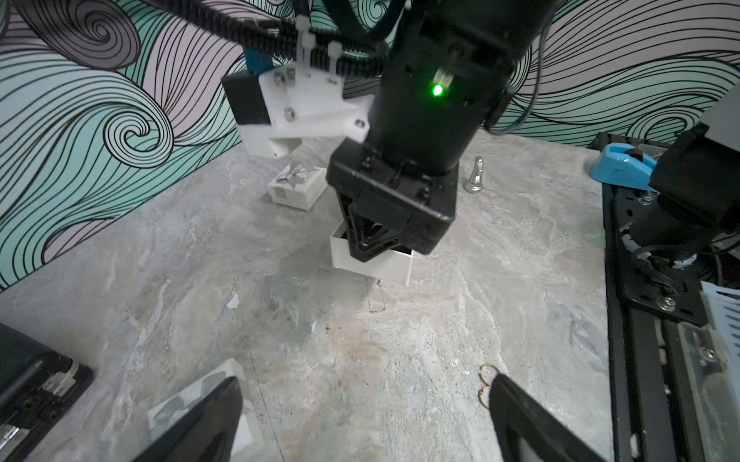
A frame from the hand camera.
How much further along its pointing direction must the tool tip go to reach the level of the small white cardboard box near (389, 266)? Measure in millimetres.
120 mm
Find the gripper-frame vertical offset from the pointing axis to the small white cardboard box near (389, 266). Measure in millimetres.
Down by 32 mm
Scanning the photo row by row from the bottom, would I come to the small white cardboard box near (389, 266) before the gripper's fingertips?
No
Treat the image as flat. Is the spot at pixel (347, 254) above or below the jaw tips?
Above
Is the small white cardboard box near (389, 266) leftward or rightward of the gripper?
Right
